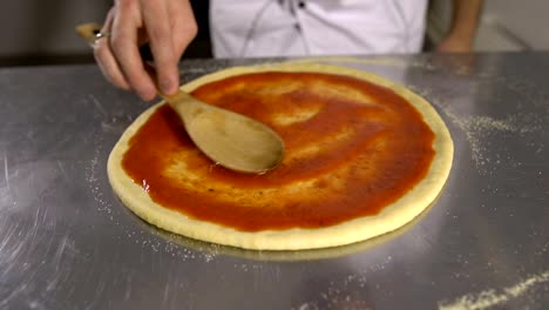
Q1. how about the wooden spoon, is it farther than 63 centimeters from the camera
Answer yes or no.
A1. yes

Q2. Which is the more distant of the spot at pixel [27, 105] and the round pizza dough?
A2. spot at pixel [27, 105]

Q3. What is the Euclidean distance between the round pizza dough at [293, 234] and the wooden spoon at [219, 129]? I need it in centimetres.
A3. 16.3

Q4. Has the spot at pixel [379, 160] got more than 57 centimeters of space between it and the camera? Answer yes or no.
A4. yes

Q5. What depth would a depth sensor at the camera report for the spot at pixel [20, 121]? I need it in centimetres.
A5. 94.7

Q6. i need the depth for the spot at pixel [182, 155]
I need it in centimetres.
A6. 86.0

Q7. Next, the distance between the spot at pixel [182, 155] and the spot at pixel [20, 121]. I need it in centimetres.
A7. 20.8

